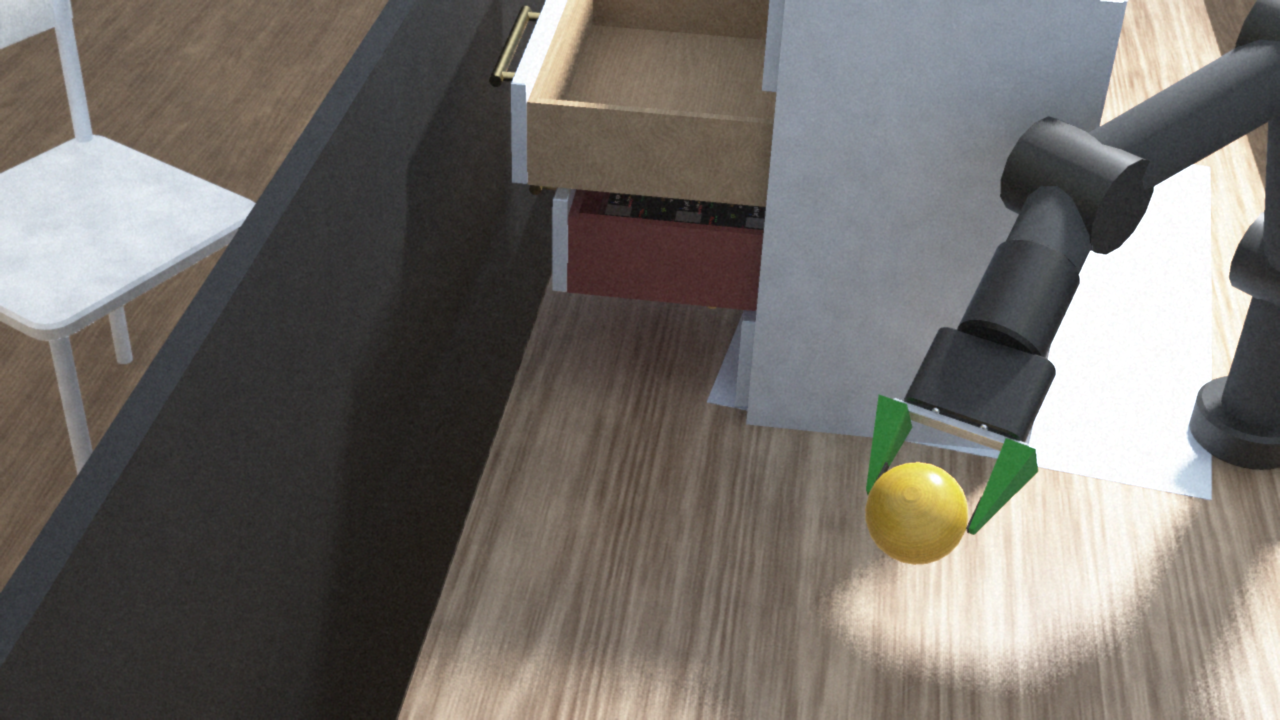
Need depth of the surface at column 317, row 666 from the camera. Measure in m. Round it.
1.2

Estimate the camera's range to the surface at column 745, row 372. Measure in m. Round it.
1.4

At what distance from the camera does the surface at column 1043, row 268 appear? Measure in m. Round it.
1.1

